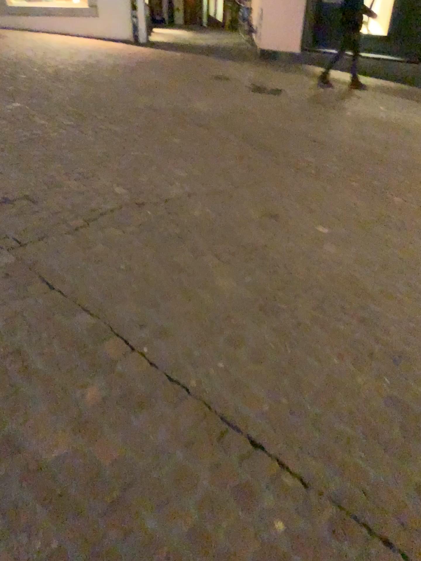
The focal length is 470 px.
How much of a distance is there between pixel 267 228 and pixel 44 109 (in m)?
2.92

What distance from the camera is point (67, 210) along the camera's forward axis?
2811 millimetres

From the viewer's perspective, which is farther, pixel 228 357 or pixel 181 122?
pixel 181 122

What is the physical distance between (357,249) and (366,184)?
147 cm

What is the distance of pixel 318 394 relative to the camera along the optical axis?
1753 mm

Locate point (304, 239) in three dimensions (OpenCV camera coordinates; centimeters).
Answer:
(59, -22, 291)

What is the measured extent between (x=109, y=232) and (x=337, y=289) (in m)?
1.28

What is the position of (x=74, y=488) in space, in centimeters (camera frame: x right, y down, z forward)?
(-38, 60, 130)

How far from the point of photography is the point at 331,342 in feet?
6.69

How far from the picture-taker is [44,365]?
1.69 m

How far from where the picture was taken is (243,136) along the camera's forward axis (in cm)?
488

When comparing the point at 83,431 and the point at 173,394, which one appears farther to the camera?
the point at 173,394

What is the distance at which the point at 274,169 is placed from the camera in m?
4.06

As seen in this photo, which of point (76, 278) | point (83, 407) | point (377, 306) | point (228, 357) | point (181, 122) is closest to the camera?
point (83, 407)

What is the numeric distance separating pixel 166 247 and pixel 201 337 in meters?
0.77

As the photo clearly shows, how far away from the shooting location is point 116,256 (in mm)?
2395

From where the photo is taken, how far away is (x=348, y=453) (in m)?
1.53

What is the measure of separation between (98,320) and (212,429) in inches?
27.2

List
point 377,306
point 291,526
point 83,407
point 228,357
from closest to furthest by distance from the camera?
1. point 291,526
2. point 83,407
3. point 228,357
4. point 377,306

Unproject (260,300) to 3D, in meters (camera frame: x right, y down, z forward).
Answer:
(0.25, 0.12, 2.25)

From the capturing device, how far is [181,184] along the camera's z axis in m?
3.43

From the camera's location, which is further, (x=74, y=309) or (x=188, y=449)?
(x=74, y=309)

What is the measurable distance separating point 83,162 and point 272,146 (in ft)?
6.53
